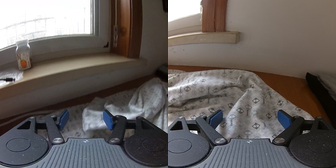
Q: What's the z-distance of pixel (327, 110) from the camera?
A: 0.174 m
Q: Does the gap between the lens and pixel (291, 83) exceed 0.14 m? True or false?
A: true
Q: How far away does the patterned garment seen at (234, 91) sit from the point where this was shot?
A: 0.177 m
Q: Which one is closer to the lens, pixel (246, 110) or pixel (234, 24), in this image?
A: pixel (246, 110)
